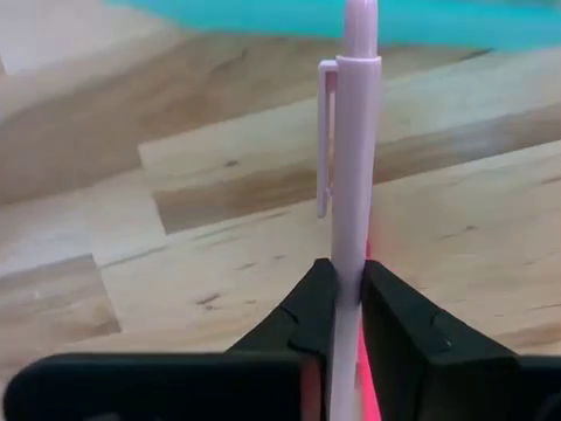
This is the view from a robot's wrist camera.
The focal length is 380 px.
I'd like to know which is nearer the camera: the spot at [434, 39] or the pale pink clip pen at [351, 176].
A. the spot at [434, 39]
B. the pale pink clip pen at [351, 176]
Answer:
B. the pale pink clip pen at [351, 176]
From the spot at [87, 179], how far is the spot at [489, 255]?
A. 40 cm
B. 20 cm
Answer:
B. 20 cm
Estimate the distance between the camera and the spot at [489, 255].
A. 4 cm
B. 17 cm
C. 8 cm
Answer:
B. 17 cm
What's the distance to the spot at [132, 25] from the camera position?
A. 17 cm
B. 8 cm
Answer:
A. 17 cm
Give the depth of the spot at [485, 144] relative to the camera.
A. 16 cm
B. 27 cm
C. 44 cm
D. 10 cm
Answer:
A. 16 cm
